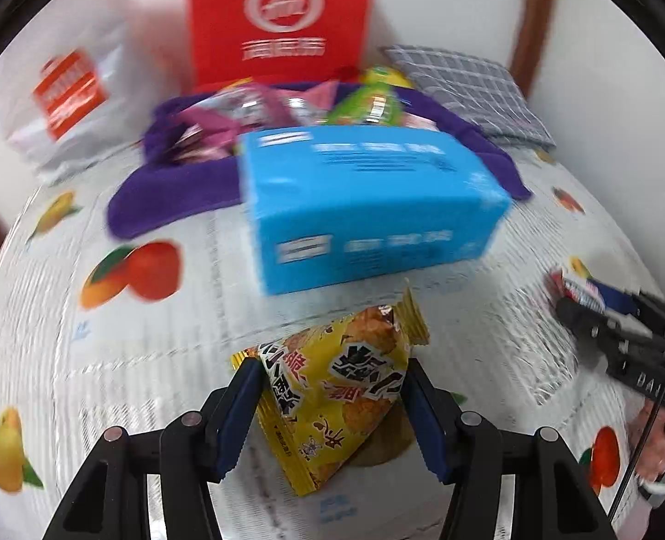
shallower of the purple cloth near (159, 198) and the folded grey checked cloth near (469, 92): The purple cloth
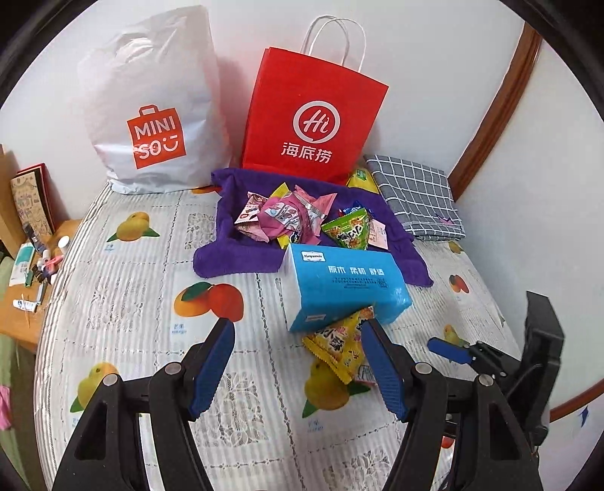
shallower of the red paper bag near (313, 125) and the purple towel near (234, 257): The purple towel
